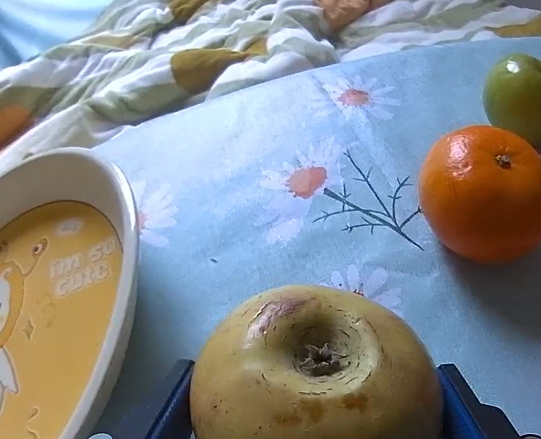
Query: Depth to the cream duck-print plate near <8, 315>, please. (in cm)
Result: Approximately 17.2 centimeters.
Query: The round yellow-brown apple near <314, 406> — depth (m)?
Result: Approximately 0.071 meters.
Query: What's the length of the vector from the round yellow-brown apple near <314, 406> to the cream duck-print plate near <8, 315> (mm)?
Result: Approximately 185 millimeters.
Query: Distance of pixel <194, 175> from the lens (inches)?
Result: Approximately 8.3 inches.
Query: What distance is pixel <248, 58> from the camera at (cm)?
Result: Approximately 58.9 centimeters.
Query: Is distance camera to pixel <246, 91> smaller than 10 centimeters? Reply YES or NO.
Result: NO.
